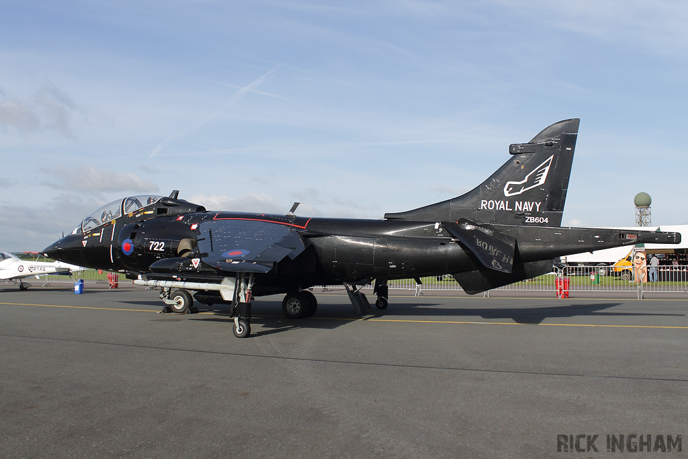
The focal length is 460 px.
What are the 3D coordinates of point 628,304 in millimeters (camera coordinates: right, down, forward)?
(10375, 2744, 16938)

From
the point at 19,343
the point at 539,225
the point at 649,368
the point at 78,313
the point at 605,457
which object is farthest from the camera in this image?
the point at 78,313

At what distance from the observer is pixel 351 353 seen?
8.43m

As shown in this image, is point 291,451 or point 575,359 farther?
point 575,359

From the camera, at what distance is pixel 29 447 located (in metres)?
4.37

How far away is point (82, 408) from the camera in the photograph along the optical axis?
5465mm

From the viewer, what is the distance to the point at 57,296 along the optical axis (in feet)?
72.4

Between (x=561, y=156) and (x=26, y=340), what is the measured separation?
12744 millimetres

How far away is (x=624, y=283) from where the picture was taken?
2981 cm

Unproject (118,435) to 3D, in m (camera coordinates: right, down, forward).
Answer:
(-2.27, 2.07, 4.67)

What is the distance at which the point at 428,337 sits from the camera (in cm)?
1002

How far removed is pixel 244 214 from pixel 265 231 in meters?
1.49

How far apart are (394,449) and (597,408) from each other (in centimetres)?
270

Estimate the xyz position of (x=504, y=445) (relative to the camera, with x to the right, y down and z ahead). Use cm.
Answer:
(151, 204, 438)

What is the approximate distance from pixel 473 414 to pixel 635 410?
6.16 feet

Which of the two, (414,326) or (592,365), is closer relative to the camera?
(592,365)

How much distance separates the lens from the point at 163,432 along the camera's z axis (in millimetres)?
4750

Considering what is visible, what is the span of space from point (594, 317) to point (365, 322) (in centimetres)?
656

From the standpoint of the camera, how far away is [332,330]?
11.2 m

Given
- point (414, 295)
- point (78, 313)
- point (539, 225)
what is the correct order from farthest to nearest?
point (414, 295) → point (78, 313) → point (539, 225)

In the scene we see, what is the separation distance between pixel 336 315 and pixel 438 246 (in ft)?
14.0

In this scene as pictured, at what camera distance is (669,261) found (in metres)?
46.4

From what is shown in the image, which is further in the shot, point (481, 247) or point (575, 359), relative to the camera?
point (481, 247)
